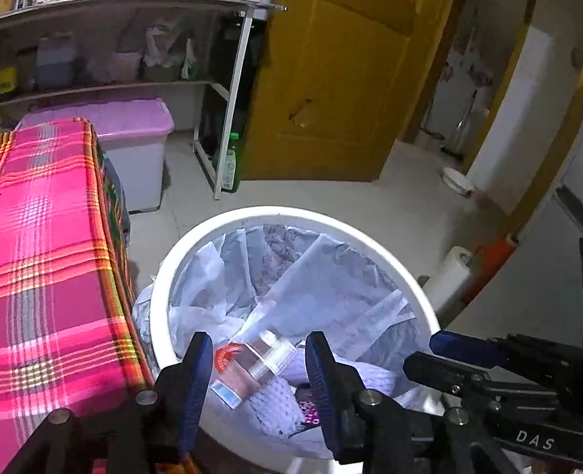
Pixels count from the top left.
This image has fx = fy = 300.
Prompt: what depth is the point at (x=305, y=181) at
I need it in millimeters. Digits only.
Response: 1413

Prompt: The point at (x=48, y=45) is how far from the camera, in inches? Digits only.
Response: 24.8

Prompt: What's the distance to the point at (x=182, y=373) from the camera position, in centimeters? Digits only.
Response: 8.4

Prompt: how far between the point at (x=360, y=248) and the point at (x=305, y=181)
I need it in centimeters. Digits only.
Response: 113.6

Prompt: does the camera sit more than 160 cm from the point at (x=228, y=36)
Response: No

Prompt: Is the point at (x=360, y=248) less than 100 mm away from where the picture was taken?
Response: No

